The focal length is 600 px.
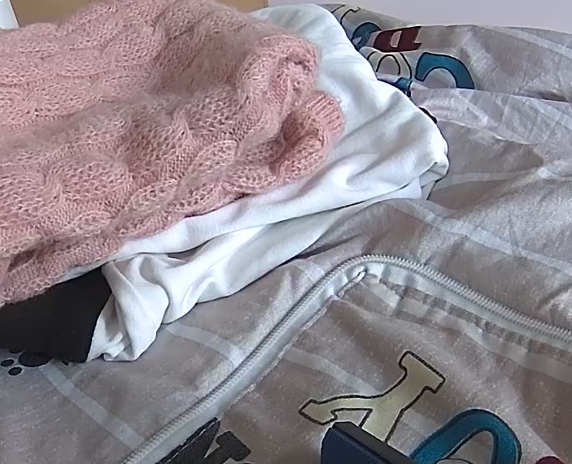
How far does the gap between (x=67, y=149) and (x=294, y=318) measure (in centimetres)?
9.9

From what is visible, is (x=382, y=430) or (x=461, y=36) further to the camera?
(x=461, y=36)

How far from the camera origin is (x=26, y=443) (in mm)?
174

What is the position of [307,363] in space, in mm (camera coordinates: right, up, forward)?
(8, -42, 193)

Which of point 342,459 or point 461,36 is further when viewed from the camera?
point 461,36

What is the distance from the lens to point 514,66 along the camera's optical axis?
11.99 inches

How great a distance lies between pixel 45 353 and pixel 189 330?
0.175ft

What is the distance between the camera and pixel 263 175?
23.9cm

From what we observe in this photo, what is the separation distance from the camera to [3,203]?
0.568ft

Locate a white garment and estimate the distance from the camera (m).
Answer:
(290, 206), 0.245 m

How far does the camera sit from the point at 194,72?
241 mm

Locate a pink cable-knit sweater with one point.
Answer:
(62, 141)

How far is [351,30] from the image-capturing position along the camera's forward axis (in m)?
0.397

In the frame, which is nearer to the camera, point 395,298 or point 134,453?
point 134,453

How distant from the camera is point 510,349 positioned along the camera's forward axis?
0.185 metres

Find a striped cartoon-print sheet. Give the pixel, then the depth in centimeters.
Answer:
(508, 247), 20.8 centimeters

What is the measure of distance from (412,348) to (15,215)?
0.131m

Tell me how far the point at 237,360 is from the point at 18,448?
0.257 feet

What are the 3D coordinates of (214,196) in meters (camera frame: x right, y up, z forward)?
(-0.026, 0.013, 0.221)

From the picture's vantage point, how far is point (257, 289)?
226 millimetres
